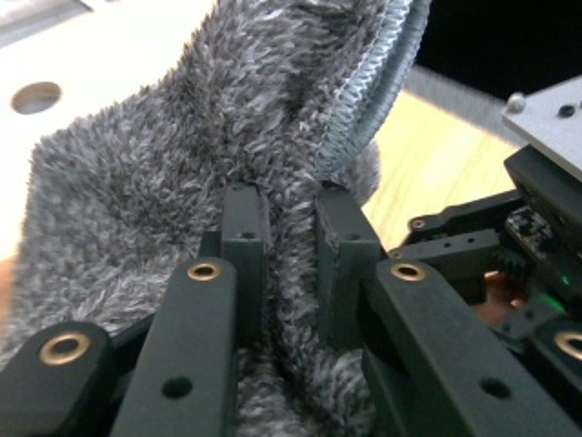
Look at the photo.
shallower of point 202,88 and point 530,288: point 202,88
farther from viewpoint point 517,314 vs point 391,153: point 391,153
measured depth of point 326,355: 3.6in
point 124,255 depth from viewpoint: 5.6in
